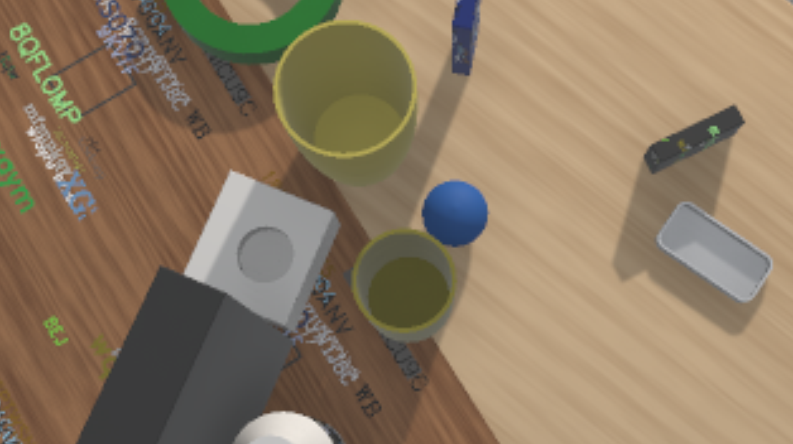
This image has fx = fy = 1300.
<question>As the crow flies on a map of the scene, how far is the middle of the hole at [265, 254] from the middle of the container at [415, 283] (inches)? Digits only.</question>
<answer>3.3</answer>
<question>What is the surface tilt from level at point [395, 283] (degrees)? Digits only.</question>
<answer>0</answer>
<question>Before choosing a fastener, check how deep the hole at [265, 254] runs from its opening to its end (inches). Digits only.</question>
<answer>0.5</answer>
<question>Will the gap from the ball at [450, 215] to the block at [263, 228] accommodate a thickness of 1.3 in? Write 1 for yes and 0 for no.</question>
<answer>1</answer>
